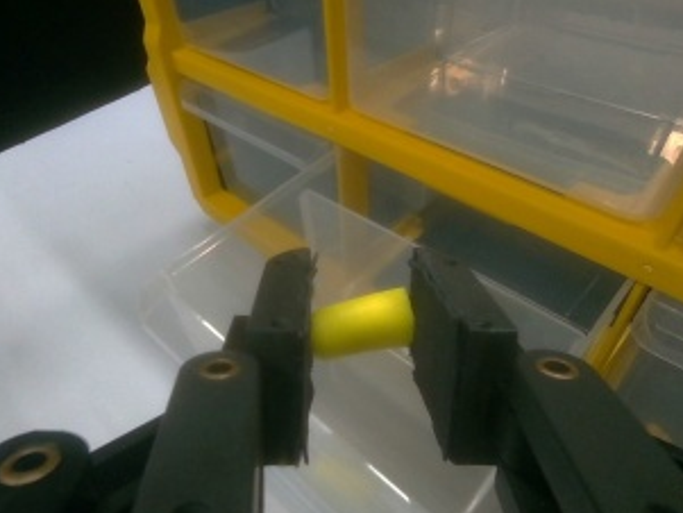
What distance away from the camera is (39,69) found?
439 millimetres

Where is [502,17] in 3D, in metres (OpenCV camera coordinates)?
(0.046, -0.068, 0.142)

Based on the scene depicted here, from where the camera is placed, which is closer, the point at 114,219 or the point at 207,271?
the point at 207,271

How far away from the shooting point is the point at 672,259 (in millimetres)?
132

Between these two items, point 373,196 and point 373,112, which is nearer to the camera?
point 373,112

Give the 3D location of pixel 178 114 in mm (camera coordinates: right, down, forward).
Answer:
(-95, -83, 282)

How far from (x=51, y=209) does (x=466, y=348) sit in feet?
1.24

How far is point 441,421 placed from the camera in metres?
0.08

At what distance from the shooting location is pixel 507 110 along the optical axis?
0.505ft

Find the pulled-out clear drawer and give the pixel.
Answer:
(355, 411)

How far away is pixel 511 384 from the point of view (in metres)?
0.07

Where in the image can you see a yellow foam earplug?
(359, 321)

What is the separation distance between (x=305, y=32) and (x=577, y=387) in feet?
0.56

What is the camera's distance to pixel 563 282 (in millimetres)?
169

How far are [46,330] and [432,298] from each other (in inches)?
10.85

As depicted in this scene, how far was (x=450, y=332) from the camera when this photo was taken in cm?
7.4

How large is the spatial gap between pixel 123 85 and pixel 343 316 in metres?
0.51

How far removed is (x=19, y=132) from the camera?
44.8 cm

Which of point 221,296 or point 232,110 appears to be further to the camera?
point 232,110
